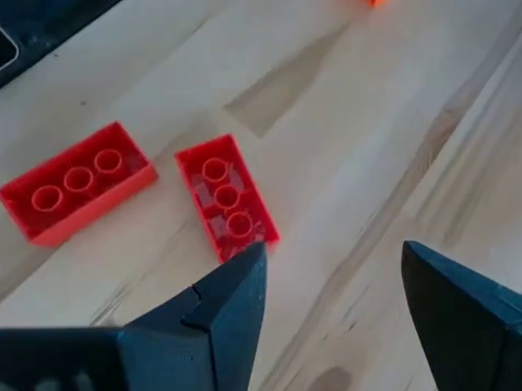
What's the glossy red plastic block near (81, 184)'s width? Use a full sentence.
The physical width of the glossy red plastic block near (81, 184) comes out to 3.5 cm.
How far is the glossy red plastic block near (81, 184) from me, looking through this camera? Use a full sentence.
The glossy red plastic block near (81, 184) has a depth from the camera of 17.9 cm.
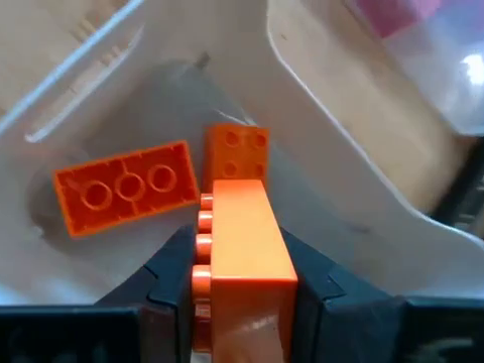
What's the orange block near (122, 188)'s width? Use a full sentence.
The physical width of the orange block near (122, 188) comes out to 3.2 cm.
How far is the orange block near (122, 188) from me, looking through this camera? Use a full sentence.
The orange block near (122, 188) has a depth from the camera of 15.9 cm.
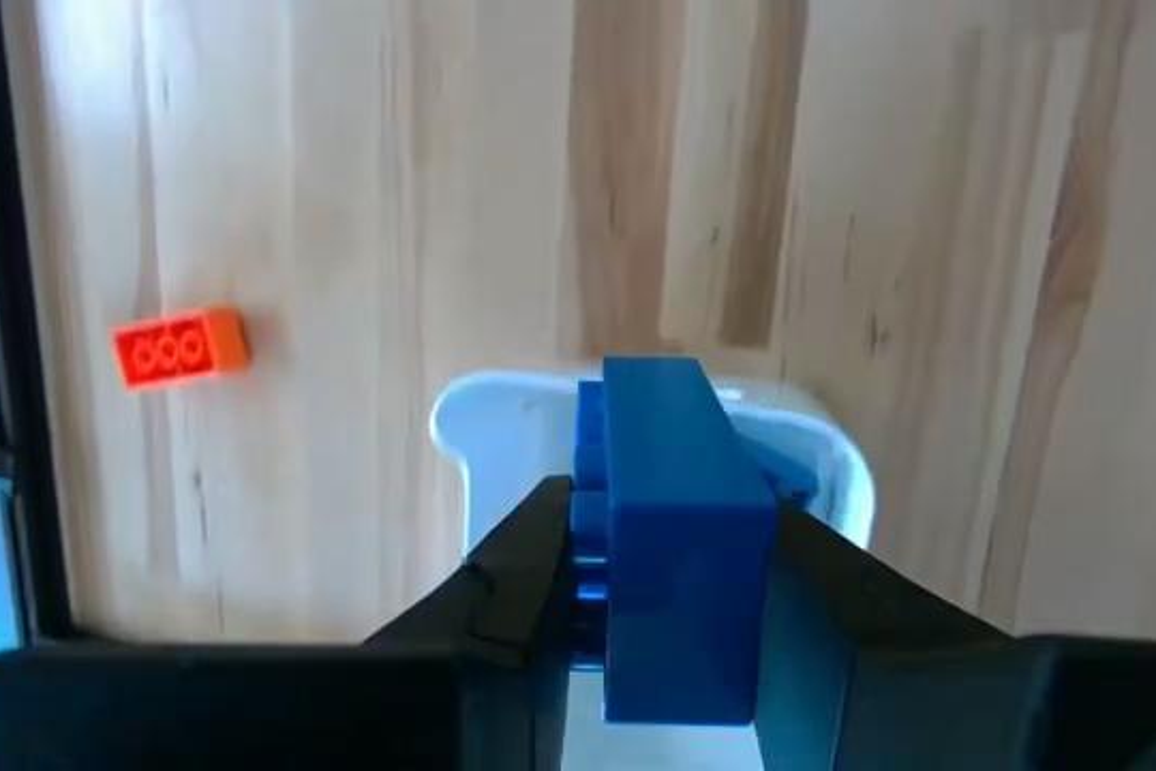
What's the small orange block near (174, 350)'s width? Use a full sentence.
The physical width of the small orange block near (174, 350) comes out to 3.1 cm.
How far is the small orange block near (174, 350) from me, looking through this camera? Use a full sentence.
The small orange block near (174, 350) has a depth from the camera of 34.3 cm.
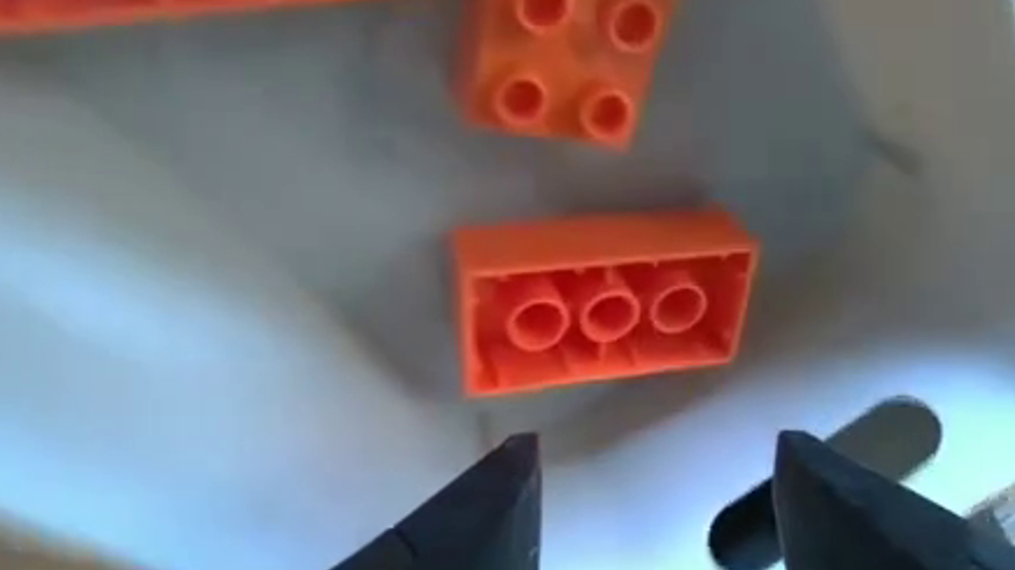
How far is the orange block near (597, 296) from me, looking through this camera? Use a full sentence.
The orange block near (597, 296) has a depth from the camera of 15.9 cm.
